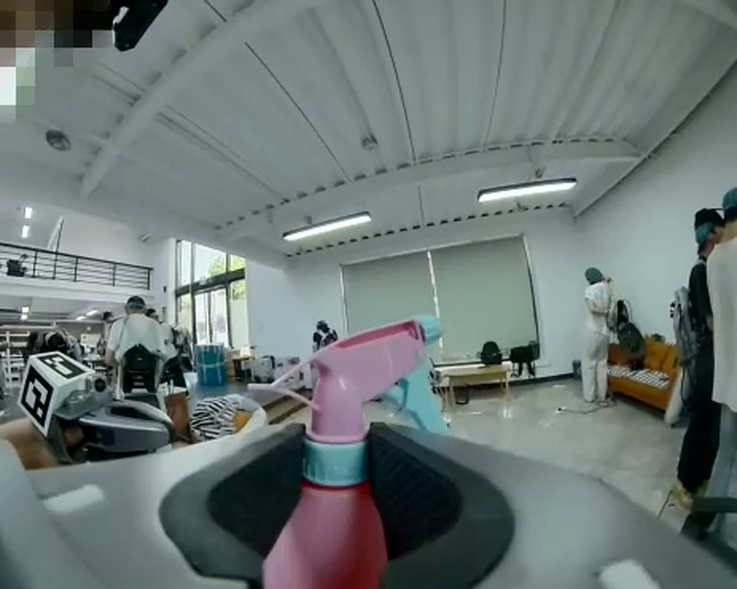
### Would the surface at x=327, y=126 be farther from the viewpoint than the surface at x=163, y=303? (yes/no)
no

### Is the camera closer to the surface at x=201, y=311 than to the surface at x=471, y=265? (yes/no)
no

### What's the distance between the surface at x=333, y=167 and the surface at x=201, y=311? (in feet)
21.0 ft

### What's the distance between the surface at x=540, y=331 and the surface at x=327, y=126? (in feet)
15.1 ft

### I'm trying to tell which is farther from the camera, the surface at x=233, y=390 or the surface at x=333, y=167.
the surface at x=233, y=390

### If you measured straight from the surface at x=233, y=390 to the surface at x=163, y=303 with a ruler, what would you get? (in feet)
17.7 ft

